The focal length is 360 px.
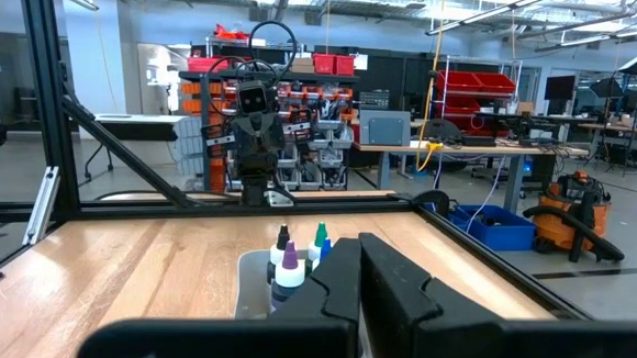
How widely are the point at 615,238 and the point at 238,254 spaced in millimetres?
3522

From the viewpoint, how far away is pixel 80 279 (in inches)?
18.98

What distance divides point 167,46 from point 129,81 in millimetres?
716

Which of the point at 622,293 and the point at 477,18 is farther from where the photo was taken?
the point at 477,18

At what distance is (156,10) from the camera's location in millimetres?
4757

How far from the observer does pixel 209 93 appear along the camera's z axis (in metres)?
2.60

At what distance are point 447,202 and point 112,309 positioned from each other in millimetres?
694

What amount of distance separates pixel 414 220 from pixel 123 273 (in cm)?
55.3

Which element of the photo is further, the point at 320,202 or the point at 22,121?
the point at 22,121

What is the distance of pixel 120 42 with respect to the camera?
4.71 metres

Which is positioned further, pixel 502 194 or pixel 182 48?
pixel 182 48

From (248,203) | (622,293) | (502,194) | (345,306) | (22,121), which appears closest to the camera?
(345,306)

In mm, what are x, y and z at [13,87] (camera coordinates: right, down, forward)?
(-3829, -1150, 4497)

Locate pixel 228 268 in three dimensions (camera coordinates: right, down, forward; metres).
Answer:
(-0.133, 0.133, 0.527)

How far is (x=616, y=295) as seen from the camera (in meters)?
2.03

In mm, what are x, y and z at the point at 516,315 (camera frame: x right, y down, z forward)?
(245, 169, 430)

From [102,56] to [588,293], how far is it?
5.62 m

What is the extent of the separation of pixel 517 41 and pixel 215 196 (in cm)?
574.5

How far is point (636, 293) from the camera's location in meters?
2.07

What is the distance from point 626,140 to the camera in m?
4.88

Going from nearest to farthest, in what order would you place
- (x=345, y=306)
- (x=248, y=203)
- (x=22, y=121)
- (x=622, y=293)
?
1. (x=345, y=306)
2. (x=248, y=203)
3. (x=622, y=293)
4. (x=22, y=121)

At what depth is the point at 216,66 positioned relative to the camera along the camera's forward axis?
8.296 feet

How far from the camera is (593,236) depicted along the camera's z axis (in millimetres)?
2457
